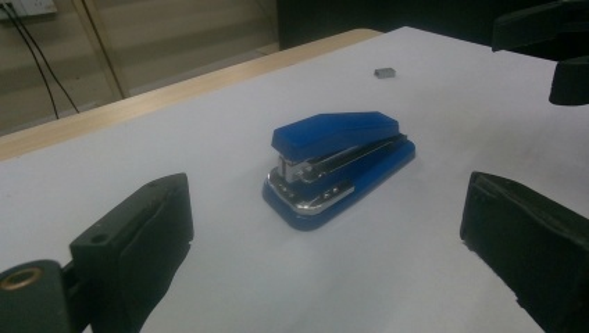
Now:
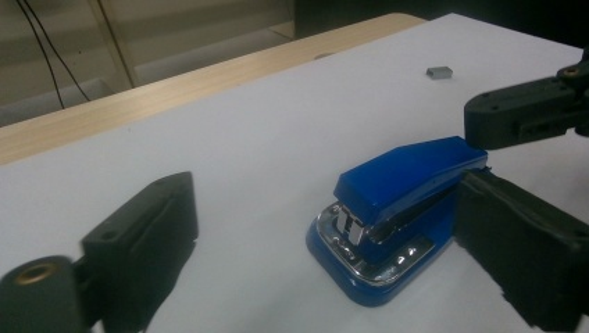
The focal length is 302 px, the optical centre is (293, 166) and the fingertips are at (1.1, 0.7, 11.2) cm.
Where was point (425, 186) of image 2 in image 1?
[338, 138]
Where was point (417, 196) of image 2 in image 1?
[332, 145]
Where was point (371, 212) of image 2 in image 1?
[293, 151]
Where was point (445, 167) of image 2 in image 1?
[356, 126]
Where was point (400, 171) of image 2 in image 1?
[318, 127]
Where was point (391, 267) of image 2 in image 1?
[317, 199]
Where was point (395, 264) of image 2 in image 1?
[322, 198]
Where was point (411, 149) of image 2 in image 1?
[331, 115]
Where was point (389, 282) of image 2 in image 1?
[317, 210]
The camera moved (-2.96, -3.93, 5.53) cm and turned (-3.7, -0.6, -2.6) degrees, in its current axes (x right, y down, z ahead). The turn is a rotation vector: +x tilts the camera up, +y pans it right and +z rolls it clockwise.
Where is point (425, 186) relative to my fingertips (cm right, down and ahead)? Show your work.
In image 1: (338, 138)
Lens distortion: small
With the camera's turn undone = (338, 138) rotated by (3.7, 0.6, 2.6) degrees = (343, 120)
Disparity in x = 343 − 425 = -82 px
Pixels from centre = 343 − 293 = 50 px
Depth = (focal length × move right − pixels from centre × move ahead) / disparity = (302 × (-2.96) − 50 × 5.53) / (-82) = (-893.92 − 276.5) / (-82) = -1170.42 / (-82) = 14.3 cm
Right of the camera = (x − centre x) × depth / focal length = (425 − 293) × 14.3 / 302 = 6.3 cm
Down from the camera = (y − centre y) × depth / focal length = (186 − 166) × 14.3 / 302 = 0.9 cm
From the fingertips = (right, down, depth) − fingertips = (6.3, 0.9, 14.3) − (1.1, 0.7, 11.2) = (5.2, 0.2, 3.1) cm
Between the fingers? no
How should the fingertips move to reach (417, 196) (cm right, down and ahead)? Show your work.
In image 1: (332, 145)
Lens distortion: small
With the camera's turn undone = (332, 145) rotated by (3.7, 0.6, 2.6) degrees = (337, 127)
Disparity in x = 337 − 417 = -80 px
Pixels from centre = 337 − 293 = 44 px
Depth = (focal length × move right − pixels from centre × move ahead) / disparity = (302 × (-2.96) − 44 × 5.53) / (-80) = (-893.92 − 243.32) / (-80) = -1137.24 / (-80) = 14.2 cm
Right of the camera = (x − centre x) × depth / focal length = (417 − 293) × 14.2 / 302 = 5.8 cm
Down from the camera = (y − centre y) × depth / focal length = (196 − 166) × 14.2 / 302 = 1.4 cm
From the fingertips = (right, down, depth) − fingertips = (5.8, 1.4, 14.2) − (1.1, 0.7, 11.2) = (4.7, 0.7, 3.0) cm
Between the fingers? no
